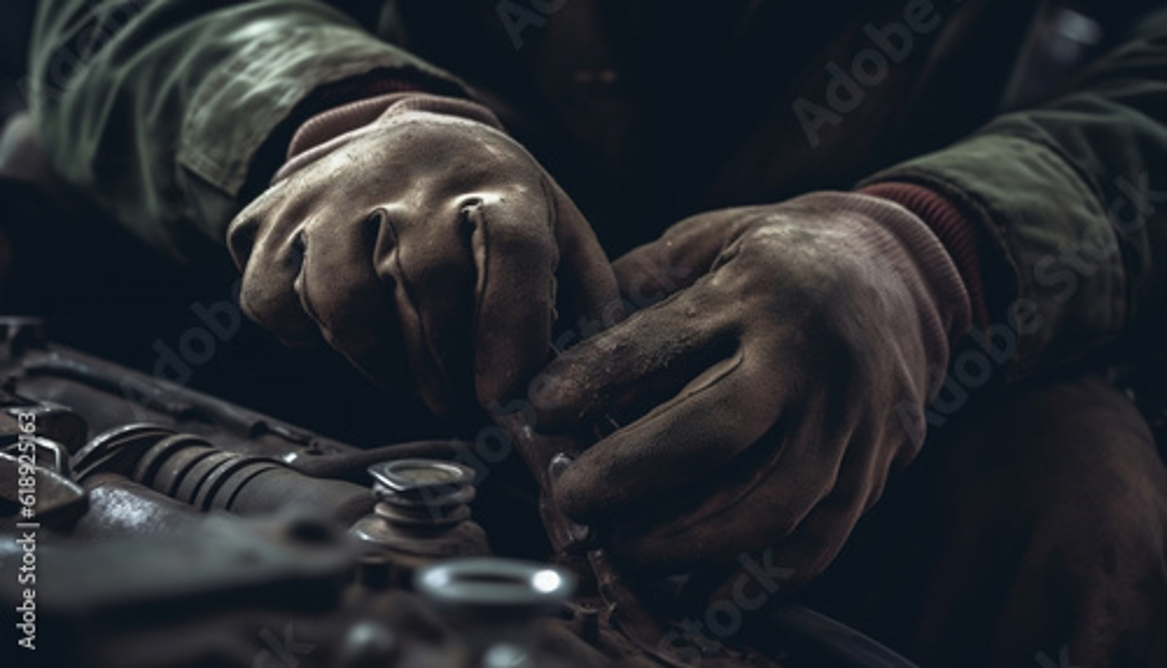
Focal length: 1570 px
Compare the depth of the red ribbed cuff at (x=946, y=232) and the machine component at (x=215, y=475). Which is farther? the red ribbed cuff
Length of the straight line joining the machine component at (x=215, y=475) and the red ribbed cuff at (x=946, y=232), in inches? approximately 15.3in
